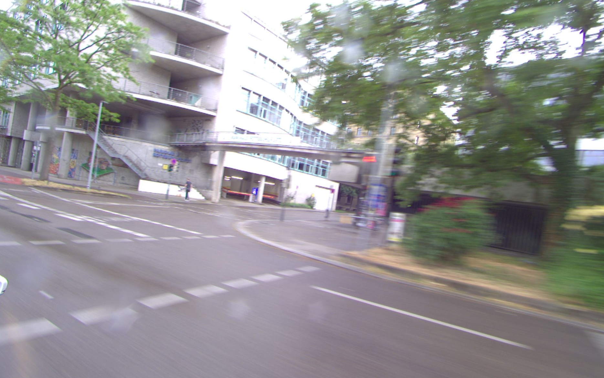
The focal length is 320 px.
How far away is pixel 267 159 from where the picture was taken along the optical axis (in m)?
38.5

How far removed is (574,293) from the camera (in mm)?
5817

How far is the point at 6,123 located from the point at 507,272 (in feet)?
204

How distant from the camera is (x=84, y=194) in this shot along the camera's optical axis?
20.2 metres

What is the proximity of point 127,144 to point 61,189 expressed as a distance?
12.6 metres

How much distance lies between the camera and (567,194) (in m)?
10.6

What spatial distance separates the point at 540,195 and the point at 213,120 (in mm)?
28635

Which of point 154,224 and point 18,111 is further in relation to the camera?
point 18,111

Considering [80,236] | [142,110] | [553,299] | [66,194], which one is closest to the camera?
[553,299]

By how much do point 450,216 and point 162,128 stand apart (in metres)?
38.8

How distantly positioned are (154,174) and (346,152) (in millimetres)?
21696

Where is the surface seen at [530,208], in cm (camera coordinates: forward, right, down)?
(1948, 1411, 119)

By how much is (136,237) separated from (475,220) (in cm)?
859

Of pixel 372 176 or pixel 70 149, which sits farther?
pixel 70 149

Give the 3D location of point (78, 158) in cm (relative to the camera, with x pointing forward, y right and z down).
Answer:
(3319, -2296, -299)

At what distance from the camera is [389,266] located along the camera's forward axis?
750 cm

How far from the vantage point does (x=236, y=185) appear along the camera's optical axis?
54.9 meters

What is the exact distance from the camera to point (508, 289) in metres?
6.54

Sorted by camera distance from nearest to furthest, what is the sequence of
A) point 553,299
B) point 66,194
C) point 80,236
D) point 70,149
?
point 553,299 < point 80,236 < point 66,194 < point 70,149

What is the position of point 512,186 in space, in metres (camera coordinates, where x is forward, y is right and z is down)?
(17.12, 11.41, -0.11)

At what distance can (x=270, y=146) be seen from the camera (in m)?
24.3

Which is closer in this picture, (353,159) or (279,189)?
(353,159)

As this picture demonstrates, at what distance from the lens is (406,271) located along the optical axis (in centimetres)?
728
